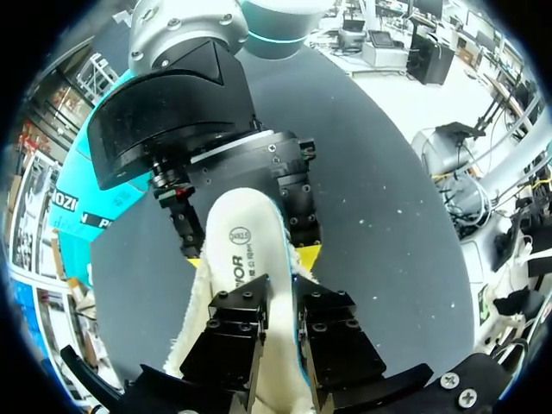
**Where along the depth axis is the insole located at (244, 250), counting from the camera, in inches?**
4.7 in

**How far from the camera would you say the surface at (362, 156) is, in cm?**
18.3 cm

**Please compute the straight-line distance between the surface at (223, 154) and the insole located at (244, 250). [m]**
0.063 m

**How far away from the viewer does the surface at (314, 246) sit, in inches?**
4.8 in

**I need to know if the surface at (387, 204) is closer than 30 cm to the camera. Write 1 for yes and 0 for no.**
1

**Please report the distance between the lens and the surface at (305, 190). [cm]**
11.3 cm

